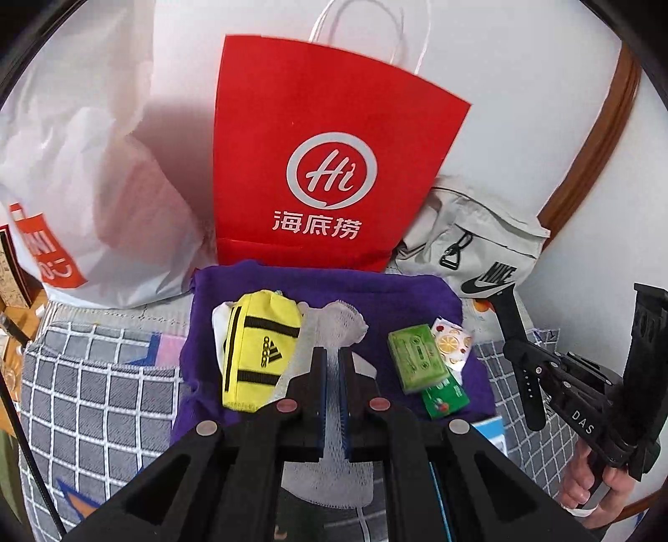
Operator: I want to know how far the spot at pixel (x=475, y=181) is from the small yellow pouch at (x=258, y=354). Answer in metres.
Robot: Somewhere around 0.461 m.
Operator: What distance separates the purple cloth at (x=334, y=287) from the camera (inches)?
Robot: 12.7 in, roughly.
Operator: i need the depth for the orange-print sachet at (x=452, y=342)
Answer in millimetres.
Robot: Approximately 309 mm.
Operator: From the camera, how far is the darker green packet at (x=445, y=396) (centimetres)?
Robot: 26.7 cm or so.
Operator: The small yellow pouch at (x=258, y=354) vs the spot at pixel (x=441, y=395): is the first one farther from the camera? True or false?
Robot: False
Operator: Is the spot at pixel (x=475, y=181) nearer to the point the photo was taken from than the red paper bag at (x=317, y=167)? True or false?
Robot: False
